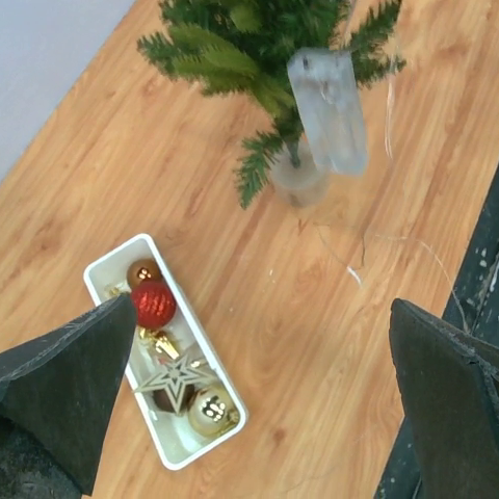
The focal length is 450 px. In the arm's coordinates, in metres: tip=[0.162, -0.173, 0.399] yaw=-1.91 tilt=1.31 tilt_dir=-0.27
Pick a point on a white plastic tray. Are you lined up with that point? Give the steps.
White plastic tray: pixel (179, 444)
Spot straight below the gripper: (336, 407)
Error right in the image: about -0.169 m
Error up in the image: about -0.042 m
Image right, in the arm's axes = (cos(yaw), sin(yaw)) = (cos(-1.91), sin(-1.91)) = (-0.333, -0.943)
Image up, in the arm's axes = (-sin(yaw), cos(yaw)) = (0.943, -0.333)
Move = error right * image right + error up * image up = -0.169 * (-0.333, -0.943) + (-0.042) * (0.943, -0.333) = (0.017, 0.173) m
Goal = tip + move = (0.162, -0.173) + (0.017, 0.173) = (0.179, 0.000) m
Length of the move = sqrt(0.017^2 + 0.173^2) = 0.174 m
Lined up (within 0.02 m)? 0.174 >= 0.02, so no
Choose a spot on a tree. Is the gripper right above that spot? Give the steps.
Tree: pixel (228, 44)
Spot straight below the gripper: (336, 407)
Error right in the image: about -0.043 m
Error up in the image: about 0.219 m
Image right, in the arm's axes = (cos(yaw), sin(yaw)) = (cos(-1.91), sin(-1.91)) = (-0.333, -0.943)
Image up, in the arm's axes = (-sin(yaw), cos(yaw)) = (0.943, -0.333)
Move = error right * image right + error up * image up = -0.043 * (-0.333, -0.943) + 0.219 * (0.943, -0.333) = (0.221, -0.032) m
Goal = tip + move = (0.162, -0.173) + (0.221, -0.032) = (0.383, -0.205) m
Length of the move = sqrt(0.221^2 + (-0.032)^2) = 0.223 m
Lined up (within 0.02 m)? 0.223 >= 0.02, so no
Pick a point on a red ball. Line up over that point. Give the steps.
Red ball: pixel (152, 296)
Spot straight below the gripper: (336, 407)
Error right in the image: about -0.200 m
Error up in the image: about 0.117 m
Image right, in the arm's axes = (cos(yaw), sin(yaw)) = (cos(-1.91), sin(-1.91)) = (-0.333, -0.943)
Image up, in the arm's axes = (-sin(yaw), cos(yaw)) = (0.943, -0.333)
Move = error right * image right + error up * image up = -0.200 * (-0.333, -0.943) + 0.117 * (0.943, -0.333) = (0.177, 0.150) m
Goal = tip + move = (0.162, -0.173) + (0.177, 0.150) = (0.339, -0.023) m
Length of the move = sqrt(0.177^2 + 0.150^2) = 0.232 m
Lined up before moving (within 0.02 m)? 0.232 >= 0.02, so no
